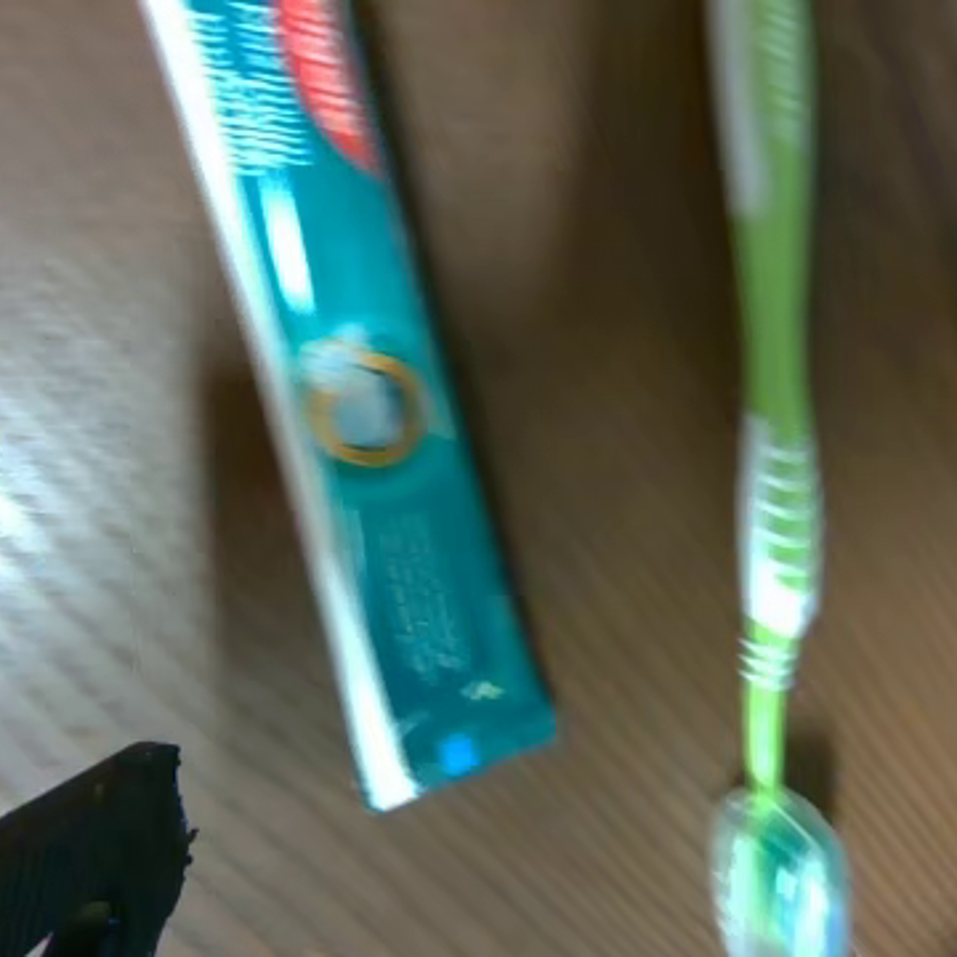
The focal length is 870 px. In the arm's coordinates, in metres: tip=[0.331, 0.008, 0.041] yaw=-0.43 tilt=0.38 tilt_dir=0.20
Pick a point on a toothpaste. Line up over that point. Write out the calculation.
Toothpaste: pixel (439, 689)
Where the gripper would land: (476, 639)
Gap right in the picture ≈ -0.005 m
Gap up in the picture ≈ -0.009 m
Picture right, in the arm's axes = (cos(yaw), sin(yaw)) = (cos(-0.43), sin(-0.43)) = (0.909, -0.417)
Picture up, in the arm's axes = (-sin(yaw), cos(yaw)) = (0.417, 0.909)
Move = gap right * picture right + gap up * picture up = -0.005 * (0.909, -0.417) + (-0.009) * (0.417, 0.909) = (-0.008, -0.006) m
Goal = tip + move = (0.331, 0.008) + (-0.008, -0.006) = (0.323, 0.002) m
Distance to move = sqrt((-0.008)^2 + (-0.006)^2) = 0.010 m
Lined up to begin with (within 0.02 m)? 0.010 < 0.02, so yes
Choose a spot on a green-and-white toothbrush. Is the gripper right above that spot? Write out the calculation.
Green-and-white toothbrush: pixel (782, 881)
Where the gripper would land: (476, 639)
Gap right in the picture ≈ 0.052 m
Gap up in the picture ≈ -0.050 m
Picture right, in the arm's axes = (cos(yaw), sin(yaw)) = (cos(-0.43), sin(-0.43)) = (0.909, -0.417)
Picture up, in the arm's axes = (-sin(yaw), cos(yaw)) = (0.417, 0.909)
Move = gap right * picture right + gap up * picture up = 0.052 * (0.909, -0.417) + (-0.050) * (0.417, 0.909) = (0.026, -0.067) m
Goal = tip + move = (0.331, 0.008) + (0.026, -0.067) = (0.357, -0.059) m
Distance to move = sqrt(0.026^2 + (-0.067)^2) = 0.072 m
Lined up (within 0.02 m)? 0.072 >= 0.02, so no
